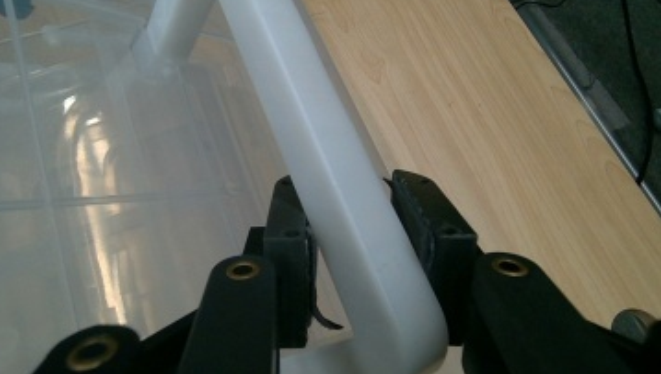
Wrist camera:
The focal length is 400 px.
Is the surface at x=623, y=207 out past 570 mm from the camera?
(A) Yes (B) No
B

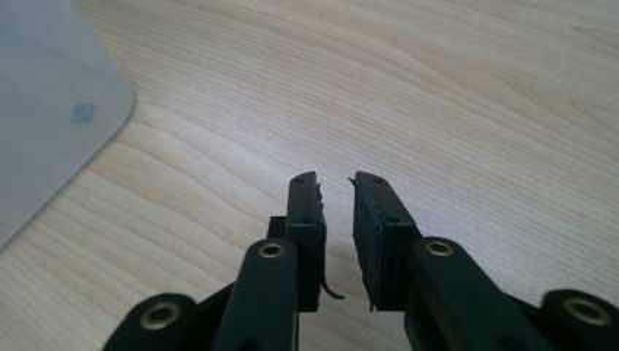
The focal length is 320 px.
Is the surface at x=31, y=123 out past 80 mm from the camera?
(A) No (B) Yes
B

